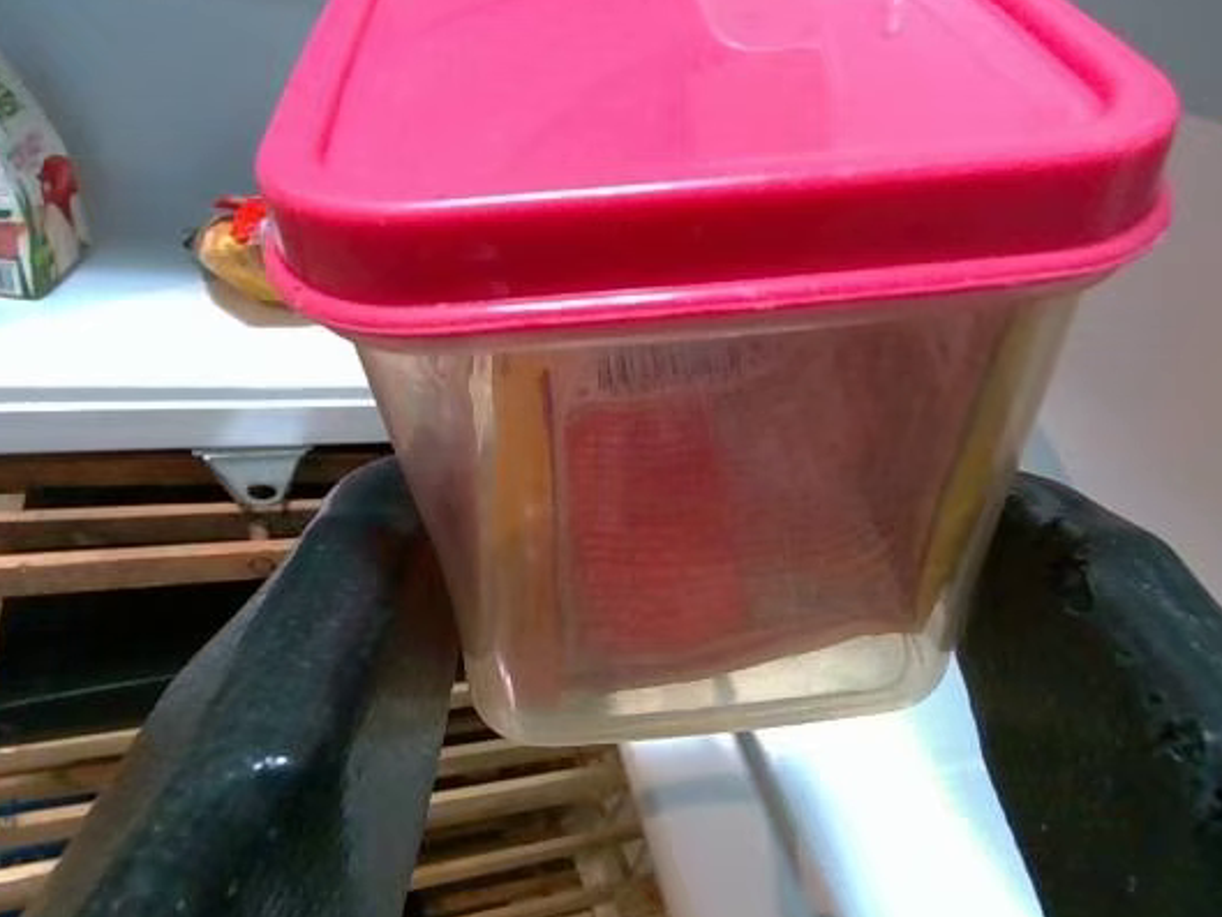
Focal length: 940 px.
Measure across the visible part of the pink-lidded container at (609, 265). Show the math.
Physical span: about 6.3 cm
Endpoints: (283, 102), (1012, 467)
Apparent span = sqrt((1012 - 283)^2 + (467 - 102)^2) = 815 px
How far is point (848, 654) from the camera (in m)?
0.096
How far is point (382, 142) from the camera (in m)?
0.064
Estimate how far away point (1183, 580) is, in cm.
6.9
